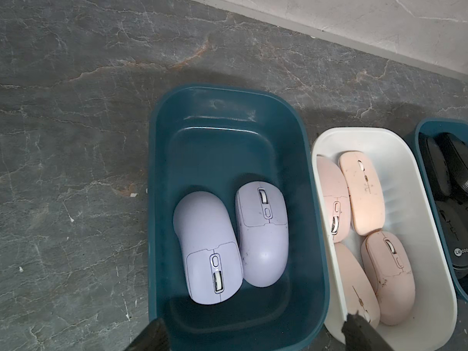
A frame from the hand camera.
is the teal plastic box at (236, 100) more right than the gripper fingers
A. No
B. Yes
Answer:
A
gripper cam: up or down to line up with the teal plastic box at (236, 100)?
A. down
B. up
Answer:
B
